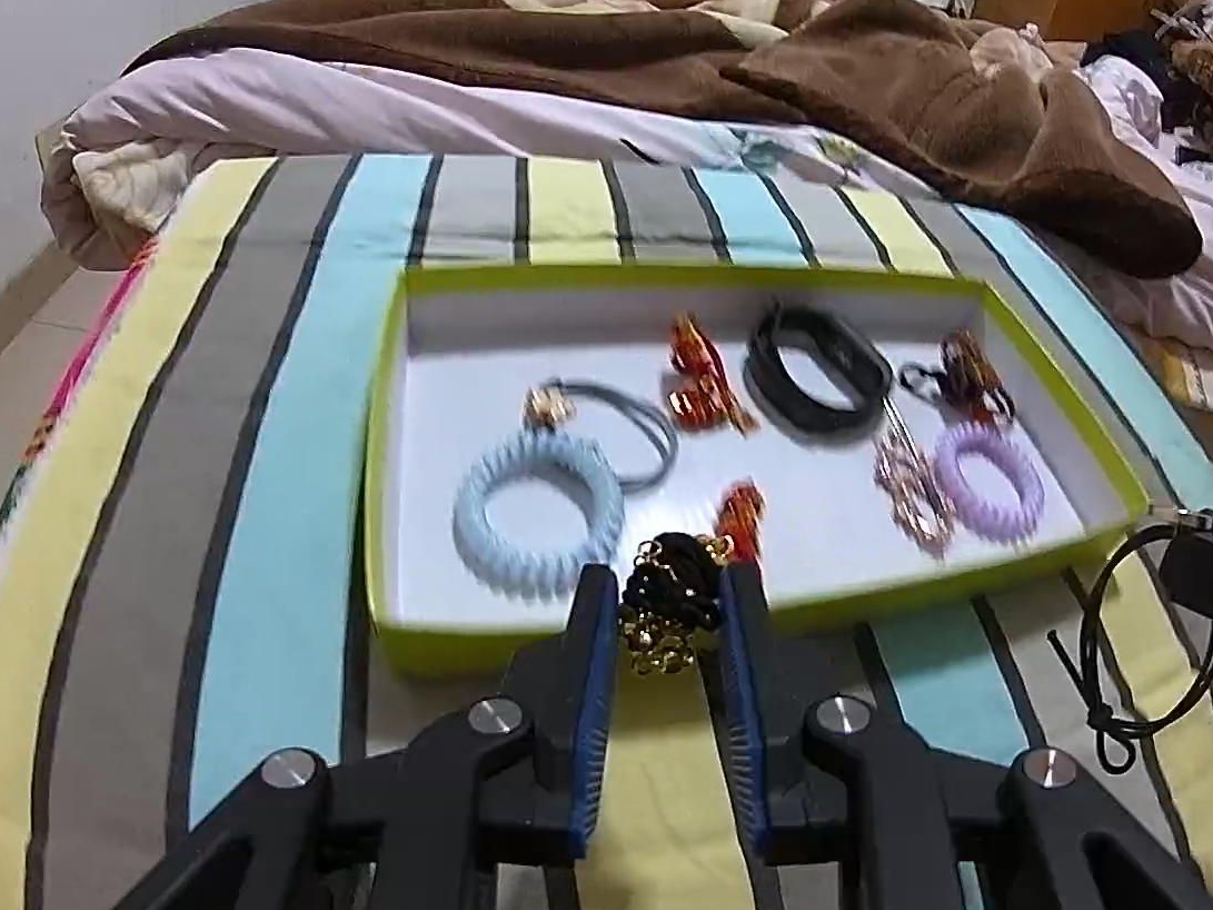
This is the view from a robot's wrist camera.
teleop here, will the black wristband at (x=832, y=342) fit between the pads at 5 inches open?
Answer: yes
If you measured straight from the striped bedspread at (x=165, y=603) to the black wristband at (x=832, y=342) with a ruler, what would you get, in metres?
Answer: around 0.275 metres
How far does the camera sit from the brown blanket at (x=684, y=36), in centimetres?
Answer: around 70.8 centimetres
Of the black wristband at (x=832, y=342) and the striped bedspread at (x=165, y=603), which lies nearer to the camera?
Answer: the striped bedspread
